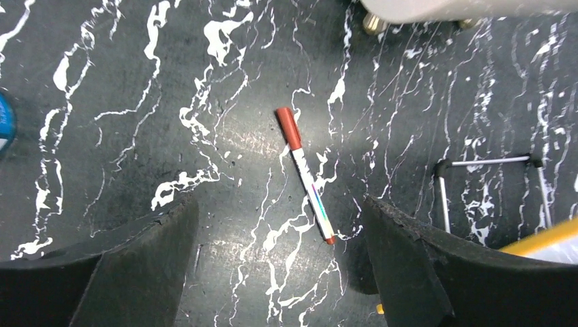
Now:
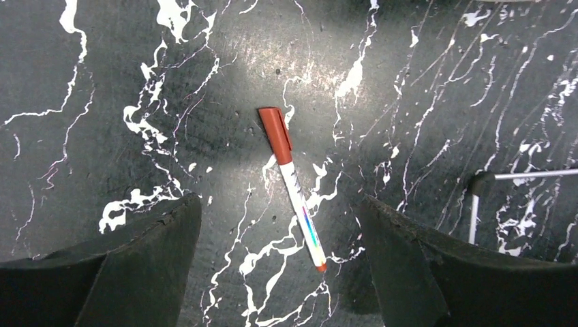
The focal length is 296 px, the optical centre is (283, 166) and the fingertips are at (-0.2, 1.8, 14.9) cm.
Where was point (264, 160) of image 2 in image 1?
[281, 149]
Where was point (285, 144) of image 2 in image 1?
[295, 134]
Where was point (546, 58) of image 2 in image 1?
[466, 79]
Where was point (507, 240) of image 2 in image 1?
[475, 219]
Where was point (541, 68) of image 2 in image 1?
[464, 85]
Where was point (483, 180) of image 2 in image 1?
[445, 165]
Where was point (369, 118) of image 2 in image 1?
[353, 118]
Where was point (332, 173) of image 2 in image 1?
[331, 160]
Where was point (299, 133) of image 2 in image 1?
[305, 129]
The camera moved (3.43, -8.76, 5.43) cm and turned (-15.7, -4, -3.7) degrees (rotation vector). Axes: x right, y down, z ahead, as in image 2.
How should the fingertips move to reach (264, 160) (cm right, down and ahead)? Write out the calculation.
Same point in image 1: (281, 149)
Lens distortion: small
Corrected for the turn = (281, 149) rotated by (15.7, 4, 3.7) degrees = (306, 65)
Disparity in y = 65 - 160 = -95 px
Pixels from centre = 65 - 166 = -101 px
Depth = (focal length * move down - pixels from centre * move ahead) / disparity = (296 * (-8.76) - (-101) * 5.43) / (-95) = (-2592.96 - (-548.43)) / (-95) = -2044.53 / (-95) = 21.5 cm
Right of the camera = (x - centre x) * depth / focal length = (264 - 283) * 21.5 / 296 = -1.4 cm
Down from the camera = (y - centre y) * depth / focal length = (160 - 166) * 21.5 / 296 = -0.4 cm
From the fingertips = (right, down, depth) - fingertips = (-1.4, -0.4, 21.5) - (-0.2, 1.8, 14.9) = (-1.2, -2.2, 6.6) cm
Between the fingers? no
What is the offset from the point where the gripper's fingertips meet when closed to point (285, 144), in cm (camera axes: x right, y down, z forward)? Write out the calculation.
Same point in image 1: (295, 134)
Lens distortion: small
Corrected for the turn = (295, 134) rotated by (15.7, 4, 3.7) degrees = (322, 48)
Disparity in y = 48 - 144 = -96 px
Pixels from centre = 48 - 166 = -118 px
Depth = (focal length * move down - pixels from centre * move ahead) / disparity = (296 * (-8.76) - (-118) * 5.43) / (-96) = (-2592.96 - (-640.74)) / (-96) = -1952.22 / (-96) = 20.3 cm
Right of the camera = (x - centre x) * depth / focal length = (285 - 283) * 20.3 / 296 = 0.1 cm
Down from the camera = (y - centre y) * depth / focal length = (144 - 166) * 20.3 / 296 = -1.5 cm
From the fingertips = (right, down, depth) - fingertips = (0.1, -1.5, 20.3) - (-0.2, 1.8, 14.9) = (0.3, -3.3, 5.4) cm
Between the fingers? no
